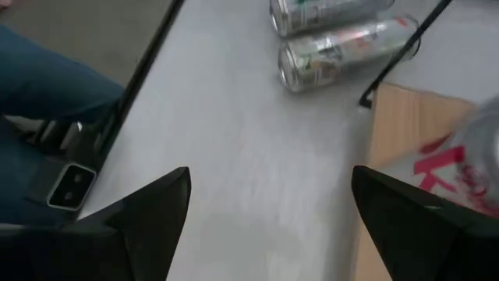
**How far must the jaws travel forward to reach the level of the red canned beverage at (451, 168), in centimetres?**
4.0 centimetres

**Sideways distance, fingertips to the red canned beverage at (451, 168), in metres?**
Right 0.113 metres

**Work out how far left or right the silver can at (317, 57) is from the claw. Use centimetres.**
Right 6.5 centimetres

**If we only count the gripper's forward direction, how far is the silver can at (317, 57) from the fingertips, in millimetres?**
190 millimetres

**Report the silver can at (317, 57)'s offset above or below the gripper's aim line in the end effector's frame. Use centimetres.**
Up 4.5 centimetres

